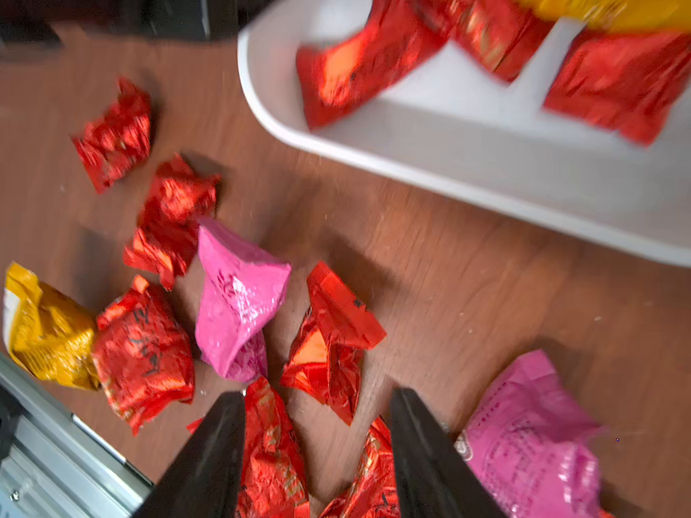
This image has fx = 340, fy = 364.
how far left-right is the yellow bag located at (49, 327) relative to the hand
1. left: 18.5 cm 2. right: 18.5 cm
1
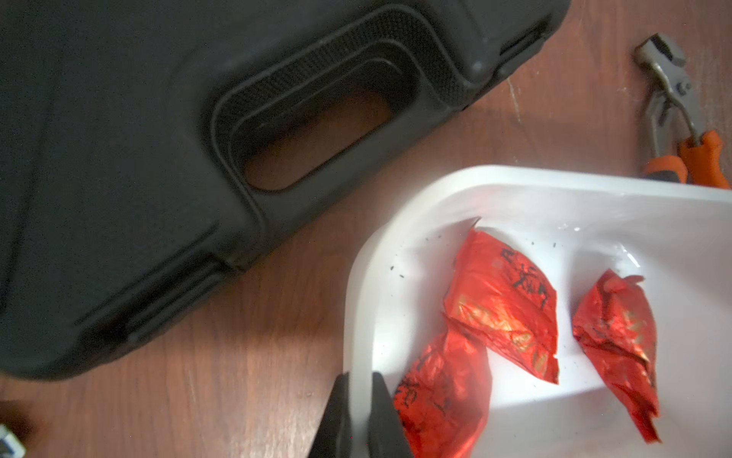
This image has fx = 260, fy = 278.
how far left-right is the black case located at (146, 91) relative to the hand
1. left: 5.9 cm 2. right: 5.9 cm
1
